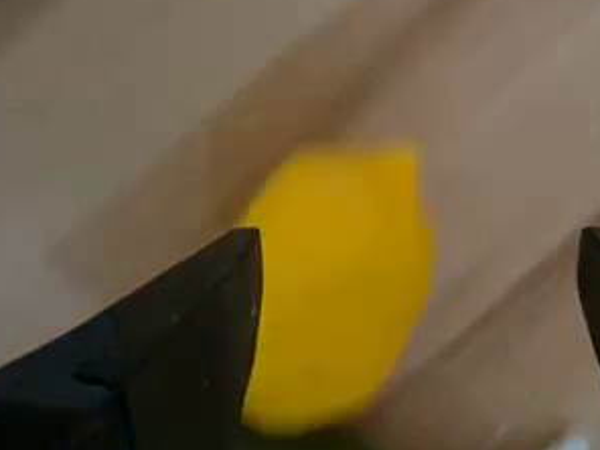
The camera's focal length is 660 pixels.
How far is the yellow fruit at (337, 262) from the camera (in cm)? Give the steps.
Actual span ≈ 6.6 cm
Opposite edges: (336, 150), (339, 420)
Span in pixels = √((339 - 336)² + (420 - 150)²) = 270 px
Distance from the camera = focal length · actual span / span in pixels = 660 · 6.6 / 270 = 16.1 cm
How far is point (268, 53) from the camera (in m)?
0.165
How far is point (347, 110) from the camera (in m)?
0.172
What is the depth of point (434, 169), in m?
0.180
